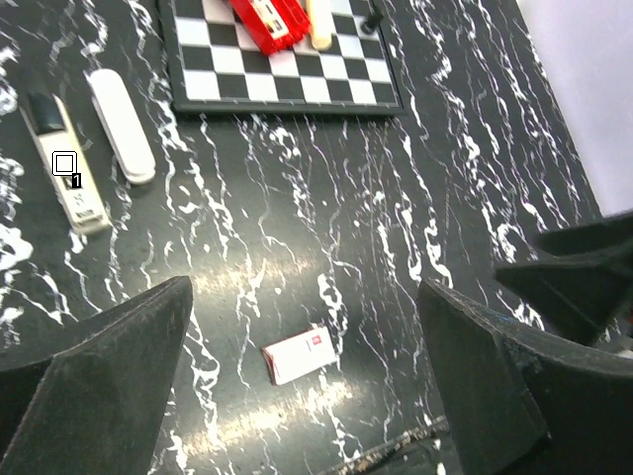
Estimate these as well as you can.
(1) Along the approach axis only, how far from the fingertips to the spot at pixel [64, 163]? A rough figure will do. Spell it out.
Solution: one hundred ninety-one millimetres
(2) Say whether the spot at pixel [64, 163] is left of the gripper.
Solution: yes
